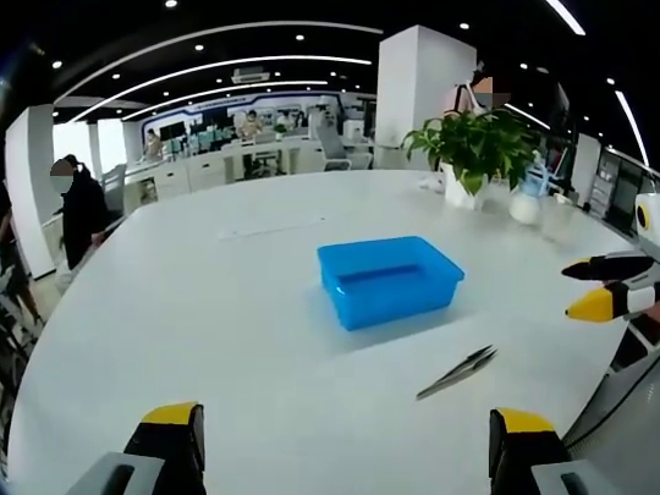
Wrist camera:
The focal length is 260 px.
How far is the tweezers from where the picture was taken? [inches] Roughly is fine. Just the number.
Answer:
9
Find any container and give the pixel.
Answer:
(386,280)
